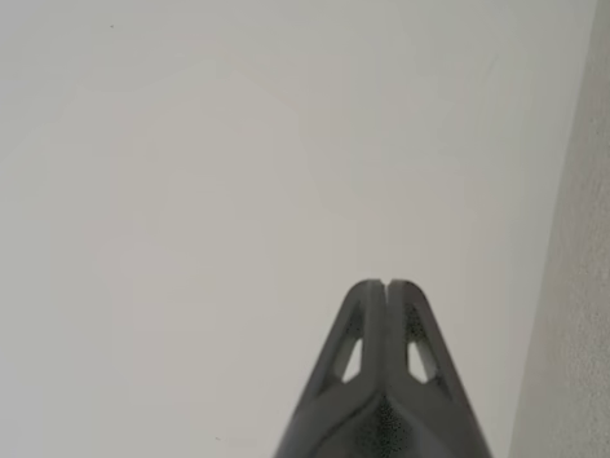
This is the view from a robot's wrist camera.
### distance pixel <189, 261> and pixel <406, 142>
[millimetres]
The distance of pixel <189, 261> from pixel <406, 142> is about 259 millimetres.

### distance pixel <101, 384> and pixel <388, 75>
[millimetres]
The distance of pixel <101, 384> from pixel <388, 75> is about 480 millimetres.

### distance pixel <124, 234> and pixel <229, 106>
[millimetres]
The distance of pixel <124, 234> from pixel <229, 106> is about 179 millimetres.

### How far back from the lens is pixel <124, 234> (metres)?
The z-distance from the camera to pixel <124, 234> is 0.678 metres.

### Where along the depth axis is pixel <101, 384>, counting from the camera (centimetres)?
The camera sees pixel <101, 384> at a depth of 76.9 centimetres.

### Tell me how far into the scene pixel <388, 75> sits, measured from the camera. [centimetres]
Looking through the camera, pixel <388, 75> is about 58.4 centimetres away.

